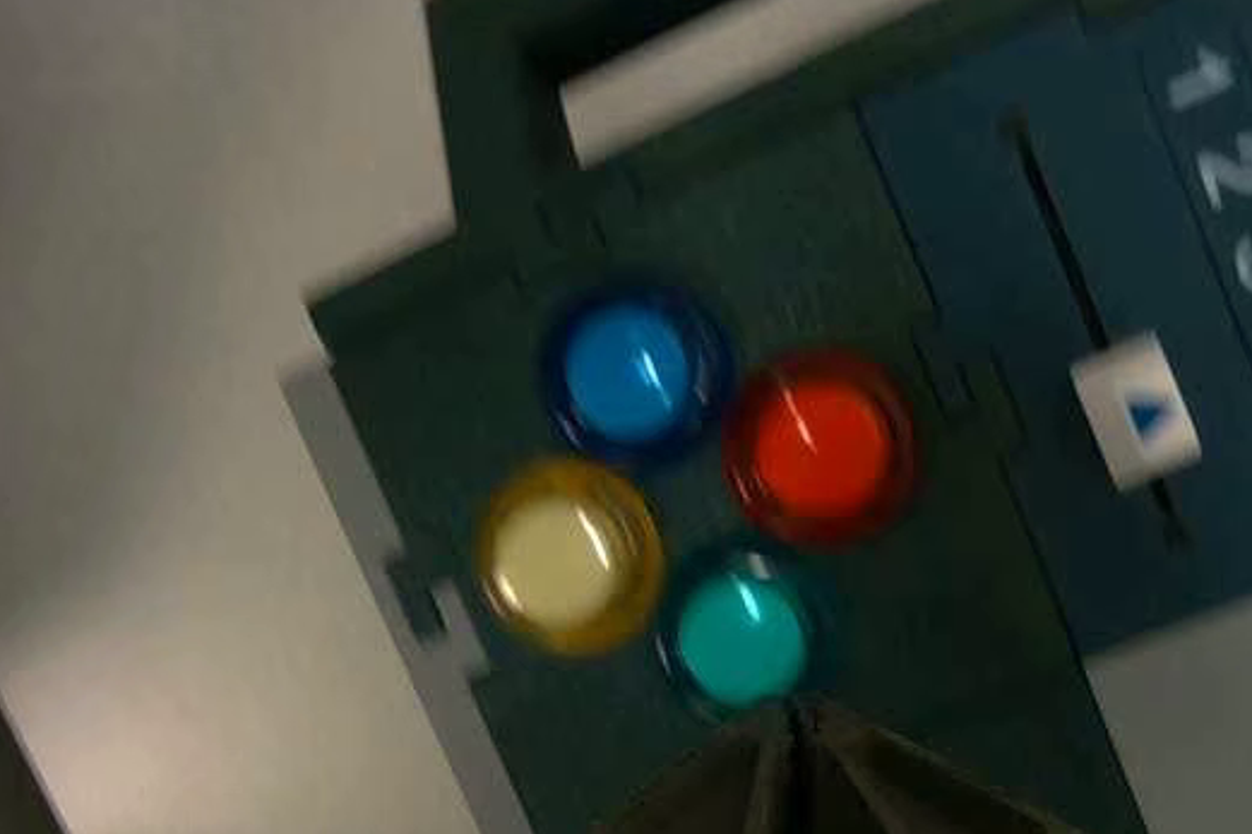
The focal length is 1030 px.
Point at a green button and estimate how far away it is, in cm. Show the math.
Pixel: (743, 640)
Edges: (676, 640), (806, 640)
Span in the image = 806 - 676 = 130 px
Actual span: about 2.1 cm
Distance = focal length * actual span / span in the image = 1030 * 2.1 / 130 = 16.6 cm
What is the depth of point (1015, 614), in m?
0.17
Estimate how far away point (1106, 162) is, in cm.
16.0
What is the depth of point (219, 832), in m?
0.29
